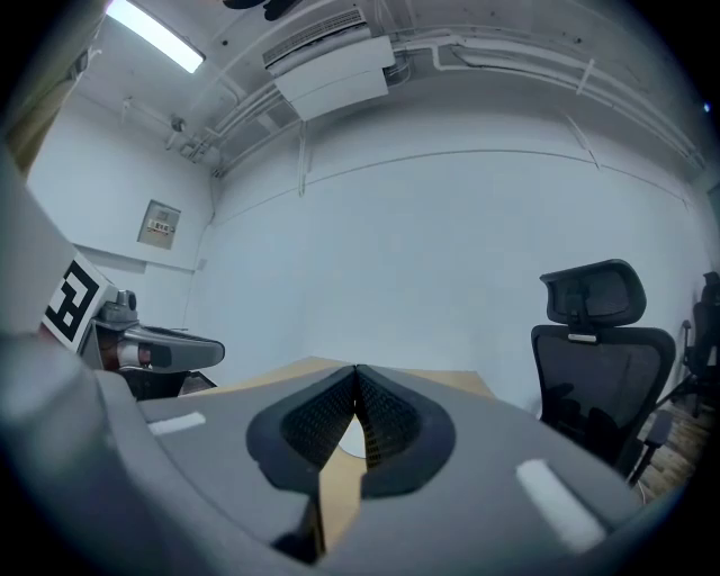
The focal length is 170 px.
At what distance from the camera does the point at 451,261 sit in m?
0.880

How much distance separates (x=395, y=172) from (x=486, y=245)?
0.788 m

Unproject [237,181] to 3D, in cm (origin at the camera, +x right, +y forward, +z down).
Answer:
(-186.0, 203.5, -159.8)

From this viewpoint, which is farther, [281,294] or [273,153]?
[273,153]

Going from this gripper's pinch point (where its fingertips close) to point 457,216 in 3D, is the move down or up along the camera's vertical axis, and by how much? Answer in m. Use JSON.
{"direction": "up", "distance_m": 0.467}

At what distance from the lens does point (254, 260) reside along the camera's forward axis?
1.532 meters

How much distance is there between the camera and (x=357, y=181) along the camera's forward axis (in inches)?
46.79

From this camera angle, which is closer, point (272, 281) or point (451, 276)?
point (451, 276)

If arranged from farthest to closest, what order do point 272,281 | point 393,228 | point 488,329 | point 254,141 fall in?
point 254,141
point 272,281
point 393,228
point 488,329

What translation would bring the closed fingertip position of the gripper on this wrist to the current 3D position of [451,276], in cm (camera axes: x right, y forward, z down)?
(51.5, 76.3, -10.7)

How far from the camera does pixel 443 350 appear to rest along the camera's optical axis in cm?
82.6

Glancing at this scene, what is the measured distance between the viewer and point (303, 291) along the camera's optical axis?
4.057 feet

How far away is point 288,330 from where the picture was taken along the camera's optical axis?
4.090 ft

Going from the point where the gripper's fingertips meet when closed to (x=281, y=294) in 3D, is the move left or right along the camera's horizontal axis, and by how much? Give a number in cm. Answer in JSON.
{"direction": "left", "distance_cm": 62.9}

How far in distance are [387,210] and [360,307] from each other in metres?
0.658

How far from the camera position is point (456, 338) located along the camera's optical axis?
81.3cm

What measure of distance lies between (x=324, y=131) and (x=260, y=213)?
1.146 meters

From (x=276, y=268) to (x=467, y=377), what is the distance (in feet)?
5.025

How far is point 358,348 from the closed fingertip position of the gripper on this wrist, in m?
0.968

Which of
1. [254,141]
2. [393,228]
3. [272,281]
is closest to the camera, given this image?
[393,228]

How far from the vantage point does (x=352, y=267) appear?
3.631 feet

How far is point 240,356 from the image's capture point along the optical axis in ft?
4.777

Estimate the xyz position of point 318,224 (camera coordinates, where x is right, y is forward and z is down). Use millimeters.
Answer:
(-317, 1268, -481)

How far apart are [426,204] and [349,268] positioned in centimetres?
64.9

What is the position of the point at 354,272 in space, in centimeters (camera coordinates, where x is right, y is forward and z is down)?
(-3.0, 109.5, -8.5)

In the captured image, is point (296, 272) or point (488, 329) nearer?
point (488, 329)

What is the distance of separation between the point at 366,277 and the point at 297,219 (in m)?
0.834
